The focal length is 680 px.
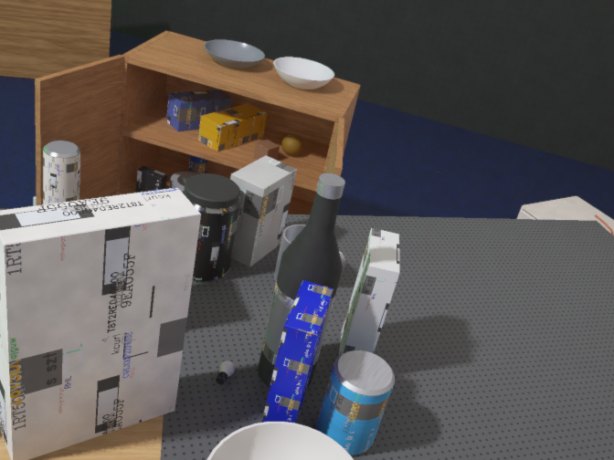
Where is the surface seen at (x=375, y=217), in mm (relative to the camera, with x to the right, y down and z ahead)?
(136, -24, 1343)

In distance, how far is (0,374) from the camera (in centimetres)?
70.9

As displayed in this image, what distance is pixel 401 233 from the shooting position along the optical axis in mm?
1312

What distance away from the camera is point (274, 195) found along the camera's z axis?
108.7 cm

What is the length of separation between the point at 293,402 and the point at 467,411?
0.948 ft

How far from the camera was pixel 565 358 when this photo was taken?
1076 mm

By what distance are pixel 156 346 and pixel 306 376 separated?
16.8 centimetres

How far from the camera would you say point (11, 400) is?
2.250 feet

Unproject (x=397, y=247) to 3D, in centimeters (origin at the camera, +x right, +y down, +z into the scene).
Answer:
(12.0, 2.3, 89.8)

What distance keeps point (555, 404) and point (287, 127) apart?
1.211 m

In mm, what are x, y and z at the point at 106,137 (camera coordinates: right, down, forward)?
(-508, -235, 1754)

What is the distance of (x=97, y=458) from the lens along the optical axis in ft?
2.499

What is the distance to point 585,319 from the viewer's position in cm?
118.1

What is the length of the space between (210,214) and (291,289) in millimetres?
234

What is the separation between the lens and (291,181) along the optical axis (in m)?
1.121

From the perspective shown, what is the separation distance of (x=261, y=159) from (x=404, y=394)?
44.4cm

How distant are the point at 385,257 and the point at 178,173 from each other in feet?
3.945

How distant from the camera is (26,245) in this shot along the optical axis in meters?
0.601
